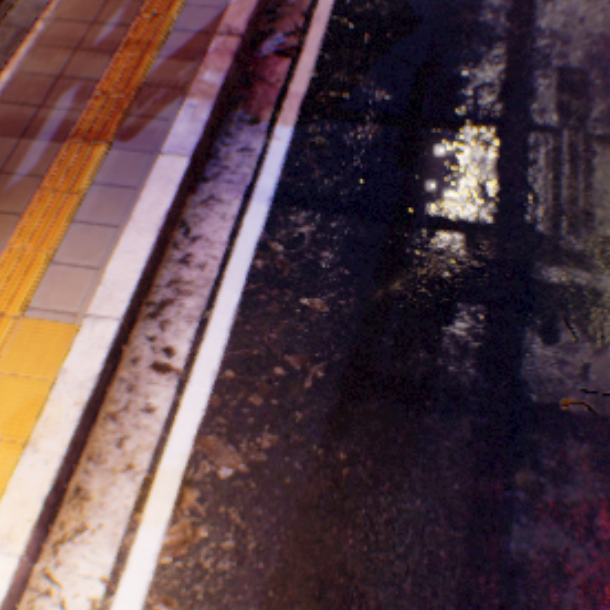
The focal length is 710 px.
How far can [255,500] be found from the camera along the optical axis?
12.5 feet

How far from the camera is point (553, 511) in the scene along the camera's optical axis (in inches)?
143

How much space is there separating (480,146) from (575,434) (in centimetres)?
231

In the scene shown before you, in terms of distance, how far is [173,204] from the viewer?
4820 millimetres

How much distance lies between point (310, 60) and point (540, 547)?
4164 millimetres

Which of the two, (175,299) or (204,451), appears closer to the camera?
(204,451)

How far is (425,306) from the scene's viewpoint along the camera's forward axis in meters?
4.42

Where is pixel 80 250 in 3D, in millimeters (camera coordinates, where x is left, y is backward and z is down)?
(1413, -4626, -348)

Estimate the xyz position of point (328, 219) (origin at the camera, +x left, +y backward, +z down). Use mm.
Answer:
(-175, -4880, -590)

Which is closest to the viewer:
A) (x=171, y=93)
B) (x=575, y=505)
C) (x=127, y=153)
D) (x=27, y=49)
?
(x=575, y=505)

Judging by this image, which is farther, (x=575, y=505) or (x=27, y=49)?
(x=27, y=49)

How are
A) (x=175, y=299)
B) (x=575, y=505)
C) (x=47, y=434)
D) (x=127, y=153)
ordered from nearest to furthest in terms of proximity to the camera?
(x=575, y=505)
(x=47, y=434)
(x=175, y=299)
(x=127, y=153)

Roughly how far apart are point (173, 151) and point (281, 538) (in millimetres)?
2794

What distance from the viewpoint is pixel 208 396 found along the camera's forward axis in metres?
4.20

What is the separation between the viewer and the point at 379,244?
15.5ft

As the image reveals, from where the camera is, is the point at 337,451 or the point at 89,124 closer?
the point at 337,451

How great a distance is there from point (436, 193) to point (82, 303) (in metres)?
2.46

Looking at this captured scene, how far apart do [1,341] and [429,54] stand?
3.94 metres

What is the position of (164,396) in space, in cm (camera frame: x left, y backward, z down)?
(80, -421, 53)

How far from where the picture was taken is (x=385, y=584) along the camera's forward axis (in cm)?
352

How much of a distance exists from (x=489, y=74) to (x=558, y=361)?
2.66 metres

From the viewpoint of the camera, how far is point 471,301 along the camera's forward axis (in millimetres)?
4405

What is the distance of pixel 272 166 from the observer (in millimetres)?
5206
